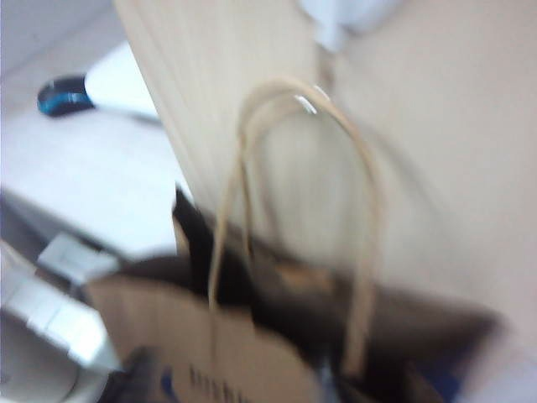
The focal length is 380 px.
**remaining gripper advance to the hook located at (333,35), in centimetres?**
about 5.7 centimetres

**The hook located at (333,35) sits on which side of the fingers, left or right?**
right

